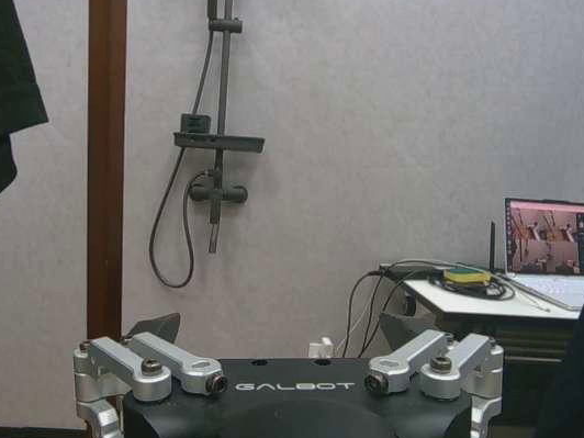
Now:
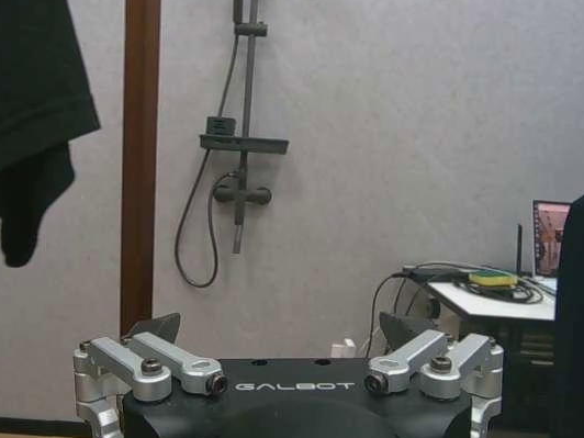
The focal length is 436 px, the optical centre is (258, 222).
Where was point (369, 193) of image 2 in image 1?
[345, 192]
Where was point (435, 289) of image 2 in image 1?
[410, 286]
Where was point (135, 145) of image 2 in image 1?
[101, 142]
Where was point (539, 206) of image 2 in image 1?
[511, 204]
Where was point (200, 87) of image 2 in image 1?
[174, 83]
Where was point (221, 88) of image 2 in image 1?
[195, 85]
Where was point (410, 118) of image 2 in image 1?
[385, 116]
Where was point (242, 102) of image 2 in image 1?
[217, 100]
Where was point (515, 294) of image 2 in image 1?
[488, 291]
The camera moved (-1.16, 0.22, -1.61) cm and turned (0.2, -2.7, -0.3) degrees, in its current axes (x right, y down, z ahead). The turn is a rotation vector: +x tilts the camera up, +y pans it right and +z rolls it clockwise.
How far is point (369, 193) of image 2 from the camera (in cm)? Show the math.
In image 1: (345, 192)
Lens distortion: small
Corrected for the turn = (345, 192) rotated by (-0.2, 2.7, 0.3) degrees = (367, 194)
Shift in x = 367 - 369 = -2 px, too small to triangulate
Depth by eye ≈ 148.9 cm
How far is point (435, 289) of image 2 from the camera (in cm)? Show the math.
In image 1: (410, 286)
Lens distortion: small
Corrected for the turn = (410, 286) rotated by (-0.2, 2.7, 0.3) degrees = (433, 290)
Shift in x = 433 - 435 = -2 px, too small to triangulate
Depth by eye ≈ 120.2 cm
